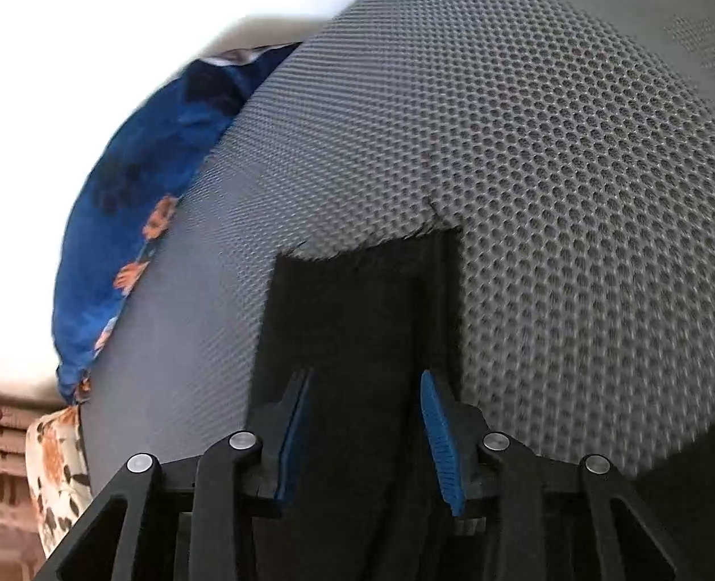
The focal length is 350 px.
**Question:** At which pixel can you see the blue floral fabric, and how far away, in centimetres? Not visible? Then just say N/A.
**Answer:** (137, 217), 30.1 centimeters

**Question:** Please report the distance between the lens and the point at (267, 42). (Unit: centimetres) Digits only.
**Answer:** 26.4

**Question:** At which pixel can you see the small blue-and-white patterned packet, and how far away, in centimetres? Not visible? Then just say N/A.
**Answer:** N/A

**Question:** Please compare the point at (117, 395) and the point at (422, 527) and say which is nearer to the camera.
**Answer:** point at (422, 527)

